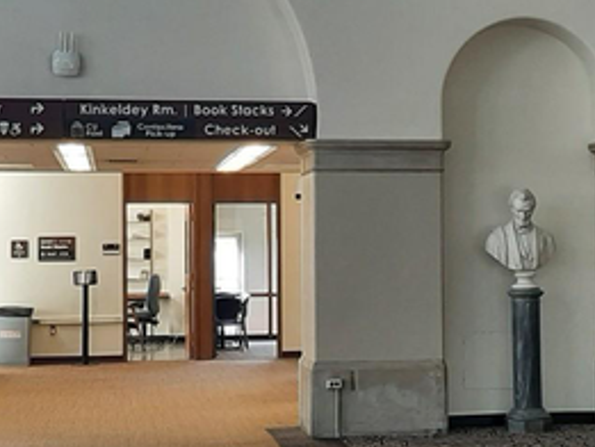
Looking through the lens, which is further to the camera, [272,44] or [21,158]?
[21,158]

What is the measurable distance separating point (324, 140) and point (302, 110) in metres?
0.28

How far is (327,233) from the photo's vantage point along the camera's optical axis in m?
9.50

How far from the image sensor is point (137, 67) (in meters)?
9.62

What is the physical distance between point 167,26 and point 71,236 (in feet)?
26.9

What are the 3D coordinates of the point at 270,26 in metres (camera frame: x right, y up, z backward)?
(-0.20, 1.46, -9.75)

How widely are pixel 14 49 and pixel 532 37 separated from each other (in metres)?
3.87

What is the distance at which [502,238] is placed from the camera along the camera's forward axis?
963cm

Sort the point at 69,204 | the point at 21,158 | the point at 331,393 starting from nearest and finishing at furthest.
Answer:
the point at 331,393, the point at 21,158, the point at 69,204

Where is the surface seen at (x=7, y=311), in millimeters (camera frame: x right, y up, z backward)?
(-3642, -1113, -16726)

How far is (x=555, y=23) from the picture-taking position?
9.77m

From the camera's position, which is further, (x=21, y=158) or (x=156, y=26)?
(x=21, y=158)

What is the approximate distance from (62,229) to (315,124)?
8.50 metres

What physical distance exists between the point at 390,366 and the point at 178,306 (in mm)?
12673

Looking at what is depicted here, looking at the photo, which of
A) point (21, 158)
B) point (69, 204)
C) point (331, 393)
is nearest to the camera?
point (331, 393)

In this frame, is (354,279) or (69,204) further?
(69,204)

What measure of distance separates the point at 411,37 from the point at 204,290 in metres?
8.49

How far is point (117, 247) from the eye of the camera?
1754cm

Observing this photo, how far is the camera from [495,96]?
1002cm

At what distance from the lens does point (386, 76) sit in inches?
379

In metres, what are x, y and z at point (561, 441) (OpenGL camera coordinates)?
(1.88, -1.55, -9.14)

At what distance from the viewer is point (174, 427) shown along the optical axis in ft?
34.1

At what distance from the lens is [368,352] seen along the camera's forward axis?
9555 millimetres
